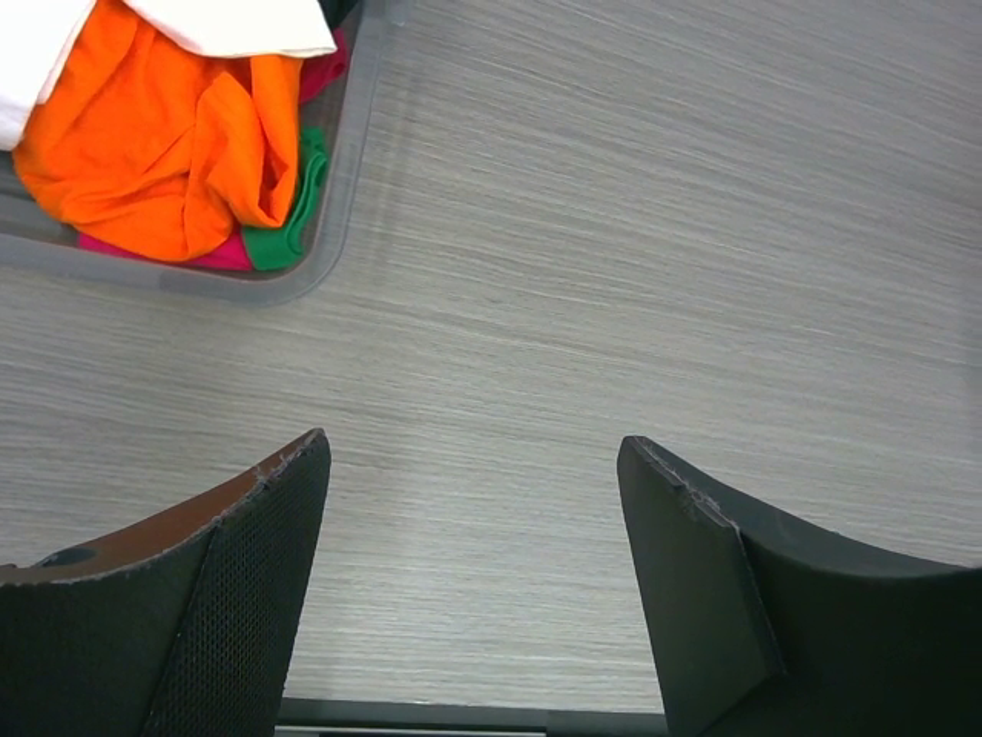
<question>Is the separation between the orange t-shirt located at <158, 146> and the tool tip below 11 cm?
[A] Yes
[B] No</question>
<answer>[B]</answer>
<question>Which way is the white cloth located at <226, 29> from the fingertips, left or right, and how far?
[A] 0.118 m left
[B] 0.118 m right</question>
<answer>[A]</answer>
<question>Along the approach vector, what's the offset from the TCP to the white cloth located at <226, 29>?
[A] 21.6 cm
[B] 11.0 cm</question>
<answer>[A]</answer>
